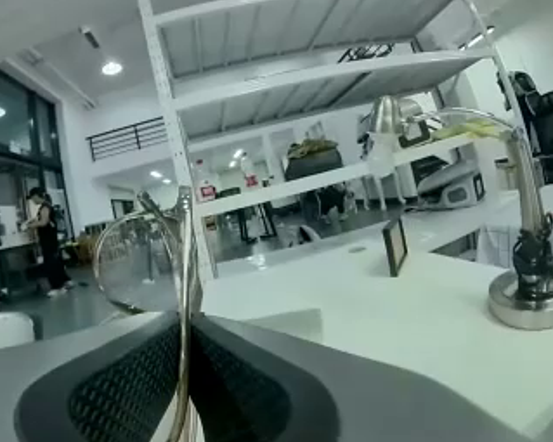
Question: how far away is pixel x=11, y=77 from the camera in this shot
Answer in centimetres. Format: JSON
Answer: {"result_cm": 301.8}

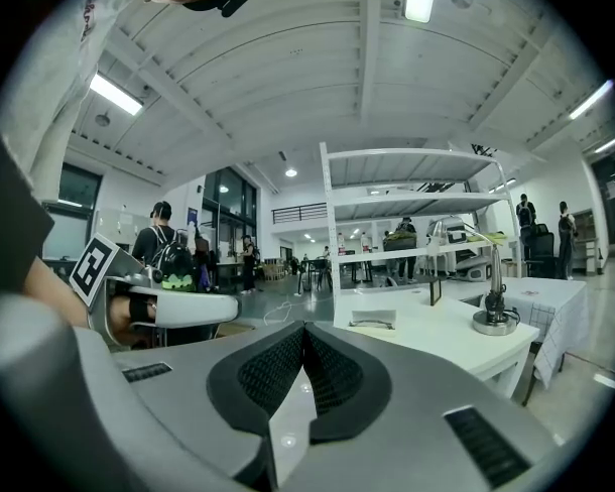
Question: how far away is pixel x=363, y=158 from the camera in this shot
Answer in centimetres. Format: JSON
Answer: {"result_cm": 114.1}

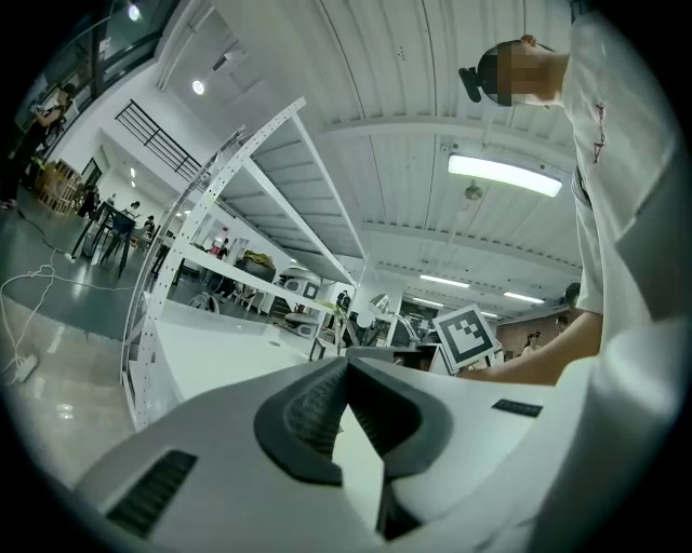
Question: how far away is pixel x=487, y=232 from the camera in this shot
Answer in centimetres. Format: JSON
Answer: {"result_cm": 209.6}

